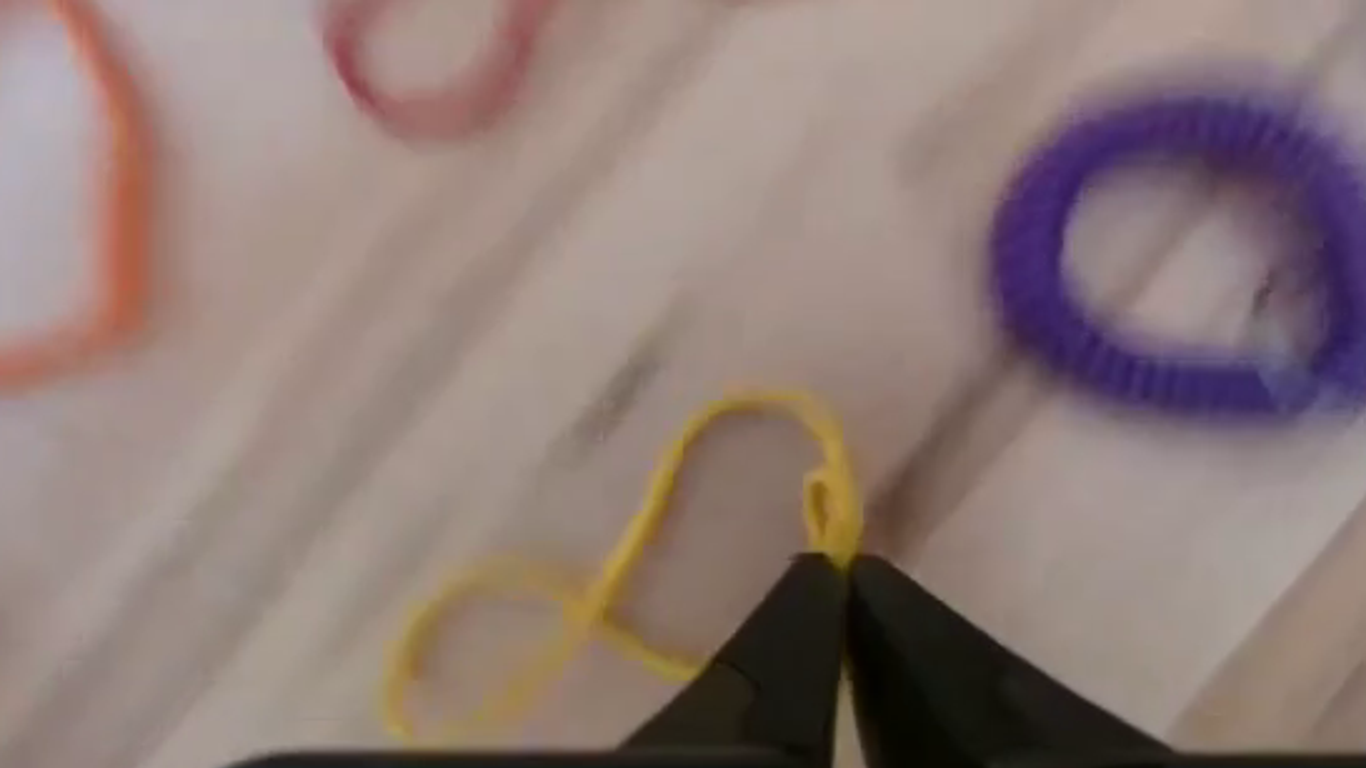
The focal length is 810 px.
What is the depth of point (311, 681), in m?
0.119
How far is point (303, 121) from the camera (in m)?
0.119
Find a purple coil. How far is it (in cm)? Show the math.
Pixel: (1254, 136)
Opposite edges: (1200, 96), (1200, 414)
Apparent size = 414 - 96 = 318 px
True size ≈ 4.3 cm
Depth = focal length * true size / apparent size = 810 * 4.3 / 318 = 11.0 cm
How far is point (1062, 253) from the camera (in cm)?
10.8
